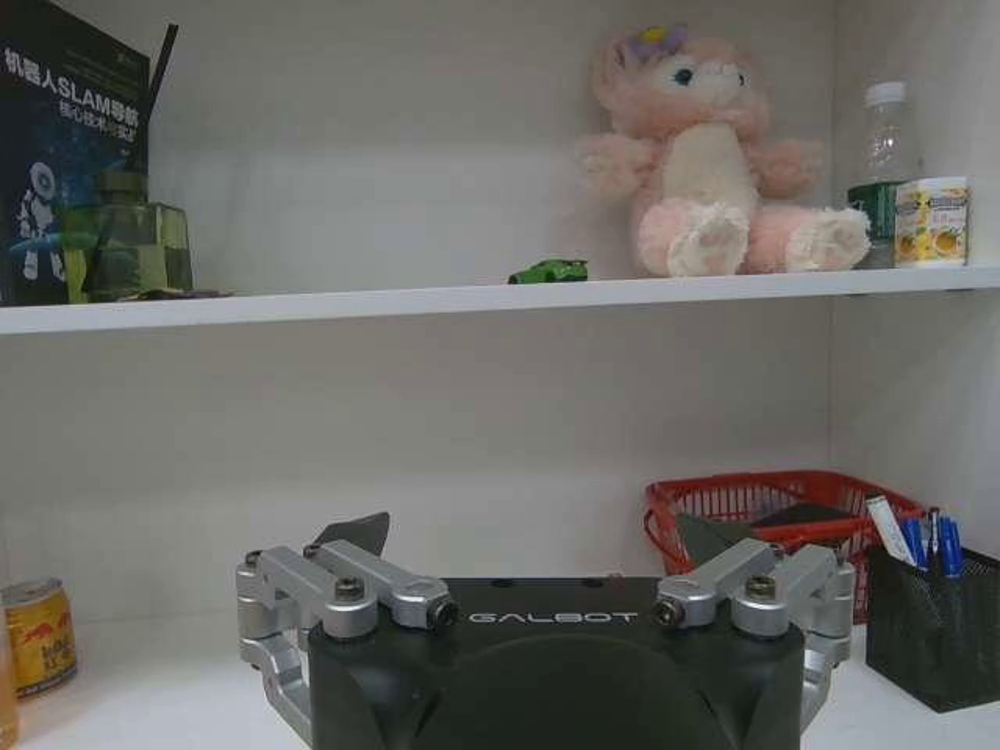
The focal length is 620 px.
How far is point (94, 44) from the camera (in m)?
0.563
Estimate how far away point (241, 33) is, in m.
0.643
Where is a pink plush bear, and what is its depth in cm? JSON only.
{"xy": [707, 157], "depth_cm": 59.3}
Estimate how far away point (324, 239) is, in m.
0.676
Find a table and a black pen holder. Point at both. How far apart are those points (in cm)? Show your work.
Table: pixel (142, 711), depth ≈ 53.3 cm
Black pen holder: pixel (933, 627), depth ≈ 48.6 cm
Offset across the image ≈ 66.3 cm
Depth offset = 53.3 − 48.6 = 4.7 cm
Straight-line distance = √(offset across the image² + depth offset²) = √(66.3² + 4.7²) = 66.5 cm
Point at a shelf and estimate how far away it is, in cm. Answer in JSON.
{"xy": [392, 299], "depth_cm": 45.4}
